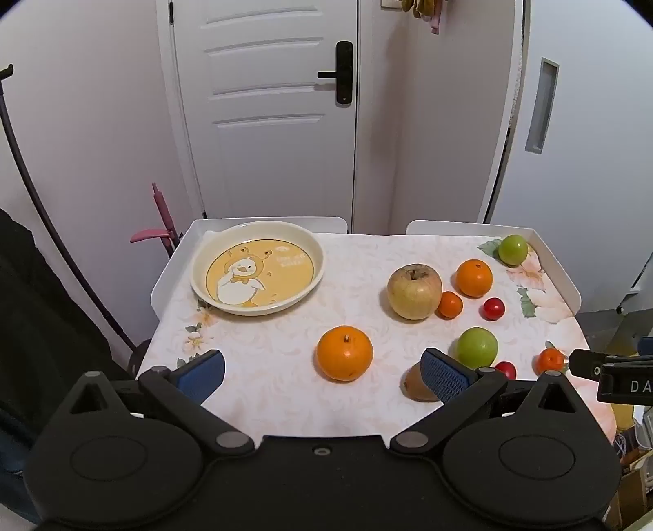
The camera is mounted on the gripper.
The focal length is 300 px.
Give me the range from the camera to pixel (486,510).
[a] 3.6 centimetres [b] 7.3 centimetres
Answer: a
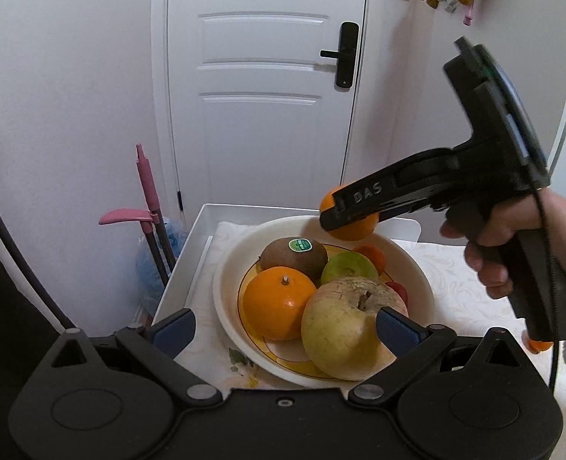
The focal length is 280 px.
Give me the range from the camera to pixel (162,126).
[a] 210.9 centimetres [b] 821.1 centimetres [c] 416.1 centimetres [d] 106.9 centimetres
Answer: d
